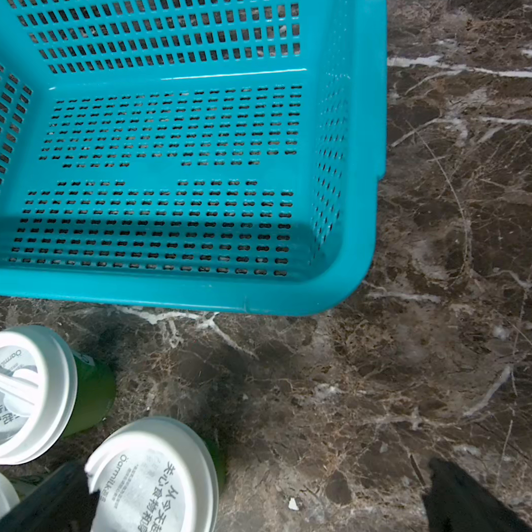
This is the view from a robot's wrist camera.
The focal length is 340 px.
1. The yogurt cup near (28, 391): left or right of the hand?
Left.
2. lateral/vertical alignment correction for the basket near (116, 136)
I need it in cm.
Left: 13.5 centimetres, up: 5.8 centimetres.
3. Along the approach vector, what's the offset from the TCP to the yogurt cup near (28, 391)? I need it in cm.
8.4 centimetres.
4. Along the gripper's axis, how far is the basket ahead of the jaws? I need it in cm.
28.4 centimetres.
